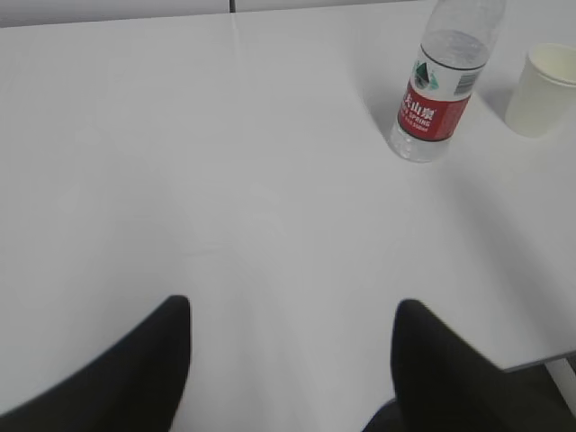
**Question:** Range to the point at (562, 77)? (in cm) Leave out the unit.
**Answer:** 48.0

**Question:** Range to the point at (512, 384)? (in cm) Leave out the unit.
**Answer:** 8.0

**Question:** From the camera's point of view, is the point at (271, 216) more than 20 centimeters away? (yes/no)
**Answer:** Yes.

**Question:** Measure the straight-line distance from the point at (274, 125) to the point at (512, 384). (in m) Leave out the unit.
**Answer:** 0.443

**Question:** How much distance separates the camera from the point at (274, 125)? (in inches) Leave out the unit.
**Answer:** 19.8

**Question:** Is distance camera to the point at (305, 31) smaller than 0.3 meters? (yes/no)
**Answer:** No.

